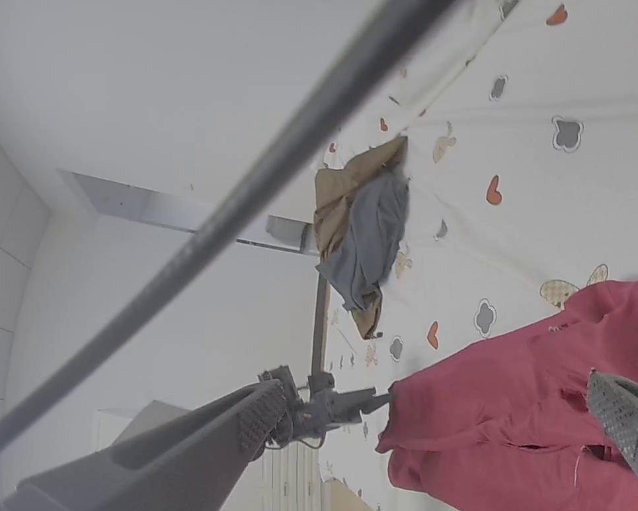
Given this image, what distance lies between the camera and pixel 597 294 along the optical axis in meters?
0.184

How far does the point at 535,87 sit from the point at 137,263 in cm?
364.4

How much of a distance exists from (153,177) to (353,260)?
6.777 ft

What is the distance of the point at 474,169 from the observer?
0.471 m

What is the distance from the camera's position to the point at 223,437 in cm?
7.7

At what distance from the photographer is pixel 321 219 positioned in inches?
35.68

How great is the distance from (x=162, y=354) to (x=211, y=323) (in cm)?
52.6

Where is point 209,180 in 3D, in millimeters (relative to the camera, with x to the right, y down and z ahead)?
(-726, -465, 2266)

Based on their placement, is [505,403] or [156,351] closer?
[505,403]

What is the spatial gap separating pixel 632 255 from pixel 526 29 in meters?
0.372

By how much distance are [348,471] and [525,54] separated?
40.83 inches

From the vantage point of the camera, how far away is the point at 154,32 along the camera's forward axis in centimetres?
122.1

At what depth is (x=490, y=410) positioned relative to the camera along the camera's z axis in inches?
13.30

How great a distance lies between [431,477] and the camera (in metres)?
0.431

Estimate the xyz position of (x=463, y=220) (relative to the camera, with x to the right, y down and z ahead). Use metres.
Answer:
(0.213, -0.051, 0.481)

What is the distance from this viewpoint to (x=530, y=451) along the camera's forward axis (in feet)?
0.868

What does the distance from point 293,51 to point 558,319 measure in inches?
51.14

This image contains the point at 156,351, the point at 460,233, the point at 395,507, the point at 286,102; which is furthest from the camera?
the point at 156,351

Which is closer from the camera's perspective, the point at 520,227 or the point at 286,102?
the point at 520,227

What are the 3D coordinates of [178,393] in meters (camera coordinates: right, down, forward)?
(-1.286, 1.198, 3.038)

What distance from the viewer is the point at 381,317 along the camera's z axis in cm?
77.8

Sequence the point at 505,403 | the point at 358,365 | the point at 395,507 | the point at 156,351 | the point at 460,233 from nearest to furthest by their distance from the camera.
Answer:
the point at 505,403 < the point at 460,233 < the point at 395,507 < the point at 358,365 < the point at 156,351

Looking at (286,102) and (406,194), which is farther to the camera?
(286,102)
